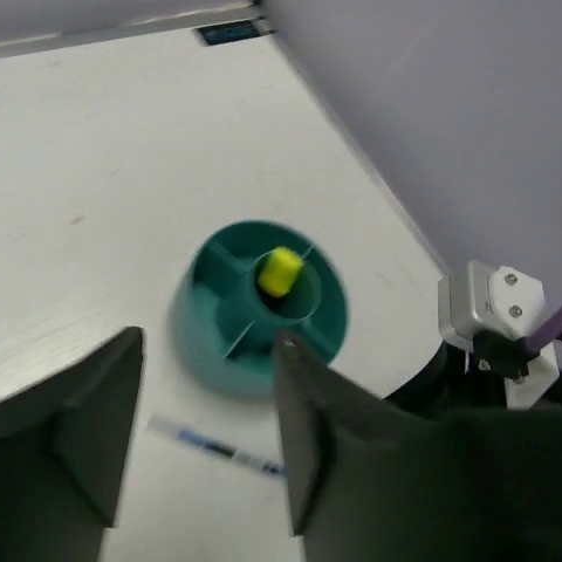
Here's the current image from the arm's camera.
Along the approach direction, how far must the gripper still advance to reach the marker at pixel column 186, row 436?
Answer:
Around 75 mm
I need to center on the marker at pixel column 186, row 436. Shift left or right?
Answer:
Left
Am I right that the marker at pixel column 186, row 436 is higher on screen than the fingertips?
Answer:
No
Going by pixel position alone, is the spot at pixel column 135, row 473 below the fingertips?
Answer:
Yes
